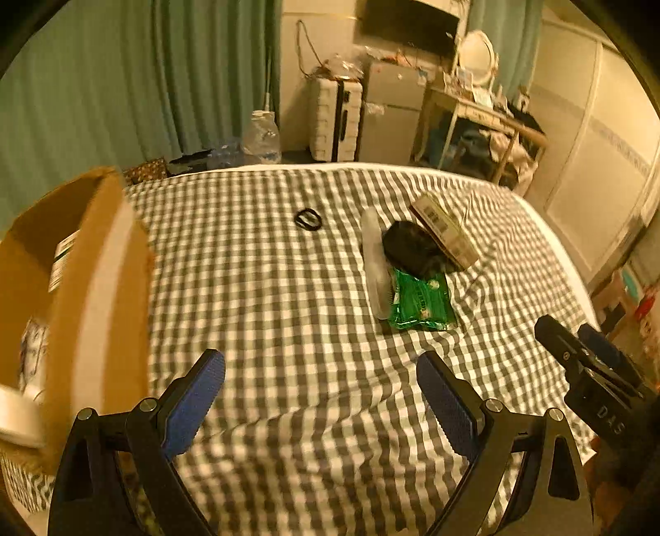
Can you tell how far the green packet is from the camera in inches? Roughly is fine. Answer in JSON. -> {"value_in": 10}
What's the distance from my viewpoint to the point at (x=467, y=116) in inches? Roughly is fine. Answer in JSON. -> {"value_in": 48}
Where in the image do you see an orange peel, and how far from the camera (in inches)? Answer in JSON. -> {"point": null, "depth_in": null}
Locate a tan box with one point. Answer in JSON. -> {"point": [446, 231]}
